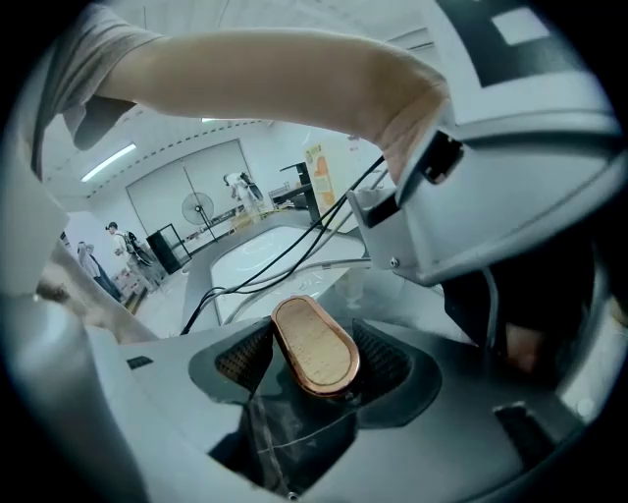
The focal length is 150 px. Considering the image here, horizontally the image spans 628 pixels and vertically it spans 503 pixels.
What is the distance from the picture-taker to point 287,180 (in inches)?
186.41

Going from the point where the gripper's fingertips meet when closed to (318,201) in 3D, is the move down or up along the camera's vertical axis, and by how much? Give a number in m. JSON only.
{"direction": "up", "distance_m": 0.172}

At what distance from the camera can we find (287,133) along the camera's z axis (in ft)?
11.780

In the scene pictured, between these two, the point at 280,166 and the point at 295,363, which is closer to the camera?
the point at 295,363

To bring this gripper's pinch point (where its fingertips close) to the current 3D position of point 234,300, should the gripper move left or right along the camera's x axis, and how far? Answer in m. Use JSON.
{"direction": "left", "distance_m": 0.146}

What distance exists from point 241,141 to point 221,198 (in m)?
1.935

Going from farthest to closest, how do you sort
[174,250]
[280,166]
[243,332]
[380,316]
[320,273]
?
1. [280,166]
2. [174,250]
3. [320,273]
4. [380,316]
5. [243,332]

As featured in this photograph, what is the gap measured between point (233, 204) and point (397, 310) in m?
5.013

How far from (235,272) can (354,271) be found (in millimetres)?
315

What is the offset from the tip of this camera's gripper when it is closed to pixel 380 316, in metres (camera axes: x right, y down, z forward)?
(0.082, 0.021, 0.042)

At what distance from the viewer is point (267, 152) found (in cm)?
433.1

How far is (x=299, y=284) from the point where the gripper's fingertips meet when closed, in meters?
0.124

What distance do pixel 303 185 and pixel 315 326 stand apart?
0.381 m

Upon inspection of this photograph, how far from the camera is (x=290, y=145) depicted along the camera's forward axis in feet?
12.401

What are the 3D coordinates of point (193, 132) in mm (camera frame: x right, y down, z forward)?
(-3418, -3379, 2887)

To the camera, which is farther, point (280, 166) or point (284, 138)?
point (280, 166)

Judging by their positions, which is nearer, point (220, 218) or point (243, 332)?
point (243, 332)

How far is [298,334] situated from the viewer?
3.26 inches

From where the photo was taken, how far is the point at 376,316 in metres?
0.150

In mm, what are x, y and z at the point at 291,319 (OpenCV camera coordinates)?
(-14, 47, 94)

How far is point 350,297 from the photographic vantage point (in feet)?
0.607

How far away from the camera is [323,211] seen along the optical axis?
0.361m

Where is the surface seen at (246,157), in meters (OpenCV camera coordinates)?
(-2.102, -2.933, 4.067)

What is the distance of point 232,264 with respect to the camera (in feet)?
1.383

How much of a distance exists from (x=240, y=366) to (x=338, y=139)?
13.82 inches

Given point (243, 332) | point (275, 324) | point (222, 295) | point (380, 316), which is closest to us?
point (243, 332)

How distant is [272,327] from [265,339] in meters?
0.010
